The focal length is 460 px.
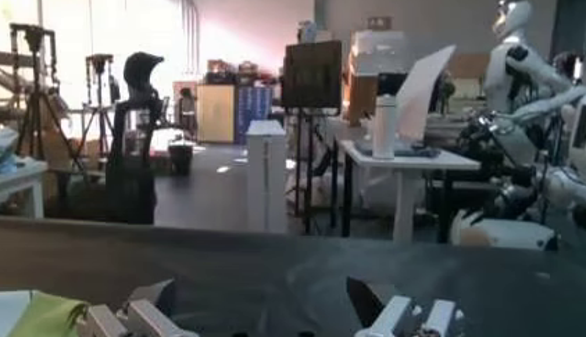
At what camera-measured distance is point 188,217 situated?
3.566 meters

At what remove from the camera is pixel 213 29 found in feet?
23.935

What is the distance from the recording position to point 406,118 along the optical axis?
8.310ft

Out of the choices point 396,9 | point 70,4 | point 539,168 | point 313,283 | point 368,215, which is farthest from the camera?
point 396,9

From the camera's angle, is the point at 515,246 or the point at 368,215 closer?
the point at 515,246

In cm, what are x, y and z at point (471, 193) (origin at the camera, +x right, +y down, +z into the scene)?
(142.4, 20.5, 386.1)

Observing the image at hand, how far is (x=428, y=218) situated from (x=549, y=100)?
4.659ft

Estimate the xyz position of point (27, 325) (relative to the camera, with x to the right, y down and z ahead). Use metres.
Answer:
(-0.217, 0.128, 0.347)

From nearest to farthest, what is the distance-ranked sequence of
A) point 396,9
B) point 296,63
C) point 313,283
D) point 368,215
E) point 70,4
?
point 313,283
point 296,63
point 368,215
point 70,4
point 396,9

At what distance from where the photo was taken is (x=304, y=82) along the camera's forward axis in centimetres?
236.4

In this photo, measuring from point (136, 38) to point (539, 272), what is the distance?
301.75 inches

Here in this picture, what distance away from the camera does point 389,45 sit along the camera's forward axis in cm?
717.9

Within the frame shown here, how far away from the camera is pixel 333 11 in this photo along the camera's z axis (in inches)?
294.86

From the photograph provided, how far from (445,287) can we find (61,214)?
6.084 feet

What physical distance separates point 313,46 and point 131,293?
1998 millimetres

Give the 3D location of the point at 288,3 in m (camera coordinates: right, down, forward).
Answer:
(-0.098, -2.613, 7.337)

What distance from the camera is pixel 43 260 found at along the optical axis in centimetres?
56.4

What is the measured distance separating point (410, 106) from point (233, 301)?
7.256 ft

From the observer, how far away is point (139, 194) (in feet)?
7.091

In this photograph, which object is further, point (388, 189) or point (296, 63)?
point (388, 189)

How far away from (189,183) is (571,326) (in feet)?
14.712

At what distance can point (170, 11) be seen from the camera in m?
7.303
